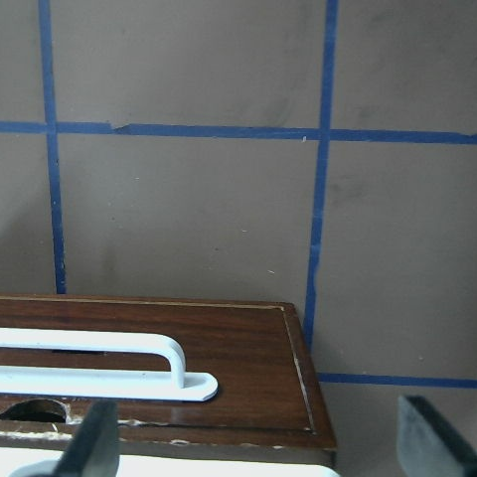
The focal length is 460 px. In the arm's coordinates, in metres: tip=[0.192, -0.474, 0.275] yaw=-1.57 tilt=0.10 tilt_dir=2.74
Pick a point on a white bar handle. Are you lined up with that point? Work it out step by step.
White bar handle: at (72, 340)
Spot straight below the gripper: (246, 245)
Error right in the image: about -0.109 m
Error up in the image: about -0.024 m
Image right, in the arm's axes = (cos(yaw), sin(yaw)) = (cos(-1.57), sin(-1.57)) = (0.001, -1.000)
Image up, in the arm's axes = (-sin(yaw), cos(yaw)) = (1.000, 0.001)
Move = error right * image right + error up * image up = -0.109 * (0.001, -1.000) + (-0.024) * (1.000, 0.001) = (-0.024, 0.109) m
New position = tip + move = (0.192, -0.474) + (-0.024, 0.109) = (0.168, -0.365) m
Length of the move = sqrt((-0.024)^2 + 0.109^2) = 0.112 m
Lined up (within 0.02 m)? 0.112 >= 0.02, so no
